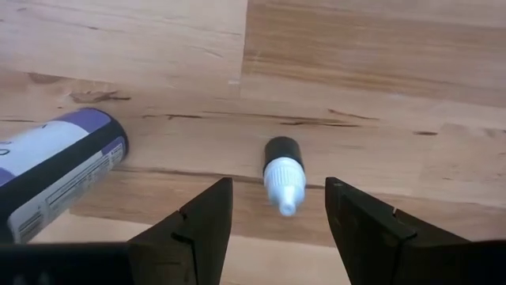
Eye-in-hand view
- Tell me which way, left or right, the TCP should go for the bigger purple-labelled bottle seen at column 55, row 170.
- left
